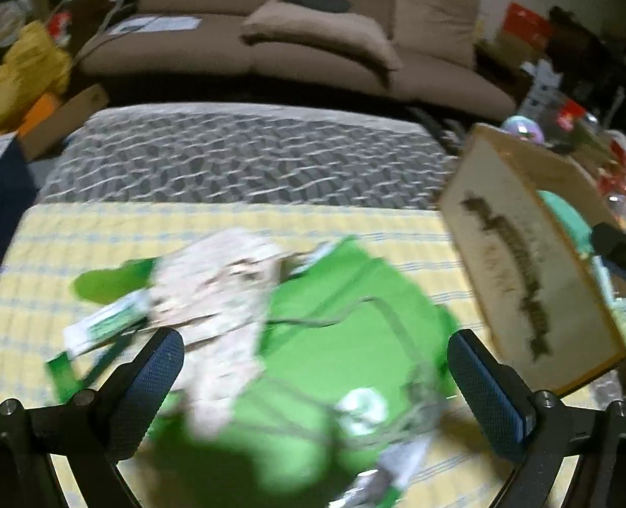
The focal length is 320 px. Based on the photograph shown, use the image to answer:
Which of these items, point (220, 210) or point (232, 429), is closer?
point (232, 429)

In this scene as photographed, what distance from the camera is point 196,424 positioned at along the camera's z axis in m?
0.187

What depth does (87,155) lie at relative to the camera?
373mm

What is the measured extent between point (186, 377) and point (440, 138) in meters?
0.659

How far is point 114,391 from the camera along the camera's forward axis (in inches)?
2.71

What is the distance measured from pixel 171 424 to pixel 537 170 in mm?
604

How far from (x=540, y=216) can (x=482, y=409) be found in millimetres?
280

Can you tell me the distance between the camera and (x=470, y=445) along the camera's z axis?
0.811 ft

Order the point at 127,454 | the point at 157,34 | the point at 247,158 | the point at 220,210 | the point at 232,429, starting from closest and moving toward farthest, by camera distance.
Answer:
the point at 127,454, the point at 232,429, the point at 220,210, the point at 247,158, the point at 157,34

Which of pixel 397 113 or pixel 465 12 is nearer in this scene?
pixel 397 113

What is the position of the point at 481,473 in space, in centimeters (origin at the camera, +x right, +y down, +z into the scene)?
(16.8, 22.4, 22.8)

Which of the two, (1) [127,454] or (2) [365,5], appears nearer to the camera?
(1) [127,454]

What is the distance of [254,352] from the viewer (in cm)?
23.1

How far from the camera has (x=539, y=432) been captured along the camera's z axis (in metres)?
0.053

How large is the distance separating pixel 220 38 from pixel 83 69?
1.606ft

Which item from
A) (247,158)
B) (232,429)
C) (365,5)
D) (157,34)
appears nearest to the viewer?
(232,429)

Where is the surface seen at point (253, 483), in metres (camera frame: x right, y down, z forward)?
(-0.042, 0.165, 0.180)

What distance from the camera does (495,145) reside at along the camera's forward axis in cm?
33.4

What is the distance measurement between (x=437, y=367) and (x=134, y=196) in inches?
15.45

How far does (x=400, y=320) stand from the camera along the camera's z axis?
11.20 inches

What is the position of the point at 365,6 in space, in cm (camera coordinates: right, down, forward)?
(26.2, -122.0, 119.5)

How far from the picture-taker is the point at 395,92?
1019 mm

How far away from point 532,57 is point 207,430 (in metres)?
2.361
